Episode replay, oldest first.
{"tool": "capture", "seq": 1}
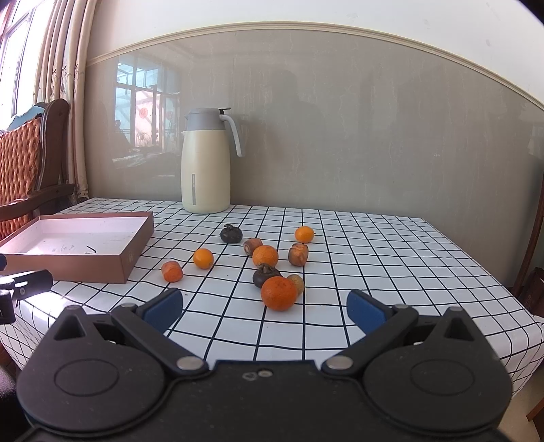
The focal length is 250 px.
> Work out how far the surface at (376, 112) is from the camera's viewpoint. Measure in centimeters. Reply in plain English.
It's 61.7 cm away.
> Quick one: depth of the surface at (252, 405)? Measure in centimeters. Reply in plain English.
It's roughly 4.3 cm from the lens.
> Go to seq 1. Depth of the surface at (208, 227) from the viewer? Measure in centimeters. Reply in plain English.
Roughly 55.5 cm.
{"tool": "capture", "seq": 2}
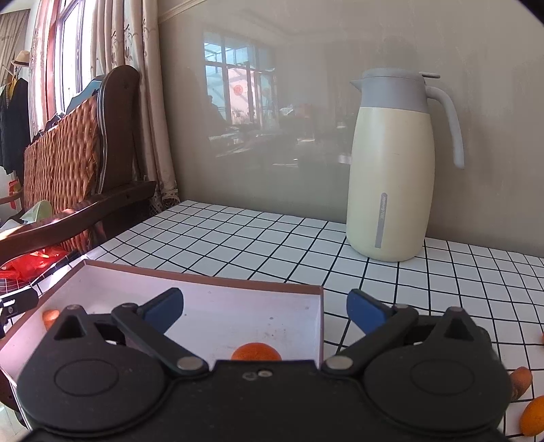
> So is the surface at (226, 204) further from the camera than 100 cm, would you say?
no
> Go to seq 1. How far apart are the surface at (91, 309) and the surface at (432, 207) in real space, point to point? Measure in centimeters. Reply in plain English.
Roughly 87.7 cm.
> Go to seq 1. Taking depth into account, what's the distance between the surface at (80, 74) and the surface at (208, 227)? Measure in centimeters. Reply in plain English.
I get 81.8 cm.
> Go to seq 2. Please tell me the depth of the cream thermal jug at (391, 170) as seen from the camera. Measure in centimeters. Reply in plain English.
It's 29.0 cm away.
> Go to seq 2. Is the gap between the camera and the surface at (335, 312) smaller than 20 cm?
no
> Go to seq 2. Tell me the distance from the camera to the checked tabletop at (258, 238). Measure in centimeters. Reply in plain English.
43.6 cm, roughly.
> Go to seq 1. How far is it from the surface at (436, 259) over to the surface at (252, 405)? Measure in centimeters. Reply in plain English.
Just about 51.0 cm.
